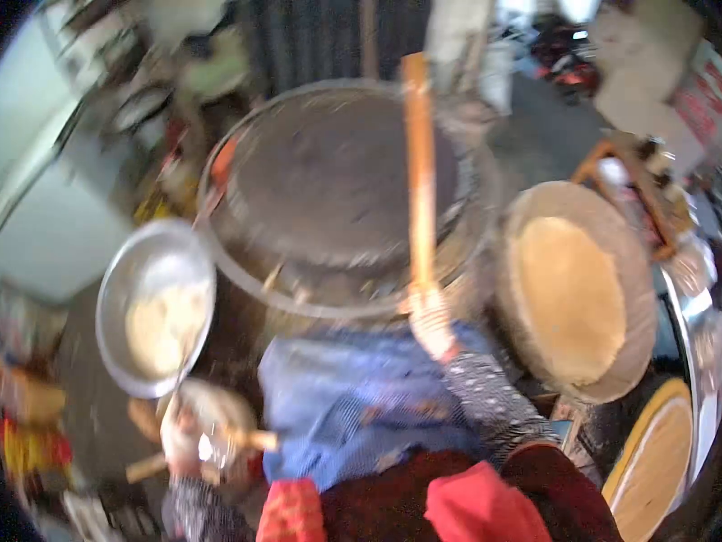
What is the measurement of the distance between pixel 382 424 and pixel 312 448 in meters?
0.14

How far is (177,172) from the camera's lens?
1020mm

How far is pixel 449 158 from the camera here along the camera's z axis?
69.8 cm

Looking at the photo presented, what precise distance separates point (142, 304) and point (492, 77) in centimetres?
201.5

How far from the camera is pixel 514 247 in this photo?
631 millimetres

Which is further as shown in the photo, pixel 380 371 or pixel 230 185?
pixel 230 185

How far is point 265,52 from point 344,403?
58.11 inches

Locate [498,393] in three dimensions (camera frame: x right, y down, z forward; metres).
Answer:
(0.209, 0.189, 0.357)

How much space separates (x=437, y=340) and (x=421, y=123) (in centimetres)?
37.2

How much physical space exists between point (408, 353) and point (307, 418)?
27.9 cm

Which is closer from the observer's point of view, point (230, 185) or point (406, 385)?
point (406, 385)

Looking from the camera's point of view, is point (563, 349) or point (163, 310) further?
point (163, 310)

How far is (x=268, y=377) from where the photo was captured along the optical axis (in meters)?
0.55

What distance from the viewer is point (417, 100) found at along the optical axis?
41.7cm

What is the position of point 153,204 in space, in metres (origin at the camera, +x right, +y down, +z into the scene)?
(-0.960, -0.303, 0.988)

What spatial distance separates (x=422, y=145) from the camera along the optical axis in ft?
1.38

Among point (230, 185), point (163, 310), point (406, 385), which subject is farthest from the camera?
point (163, 310)

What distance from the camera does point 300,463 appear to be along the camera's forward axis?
41.0 cm

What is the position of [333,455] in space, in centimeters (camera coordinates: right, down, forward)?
(-5.0, 31.9, 40.2)

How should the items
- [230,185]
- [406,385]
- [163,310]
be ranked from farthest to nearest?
1. [163,310]
2. [230,185]
3. [406,385]

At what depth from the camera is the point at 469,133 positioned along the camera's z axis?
3.778 ft

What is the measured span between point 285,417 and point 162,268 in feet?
2.10

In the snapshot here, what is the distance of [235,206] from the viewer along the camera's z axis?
1.954 feet
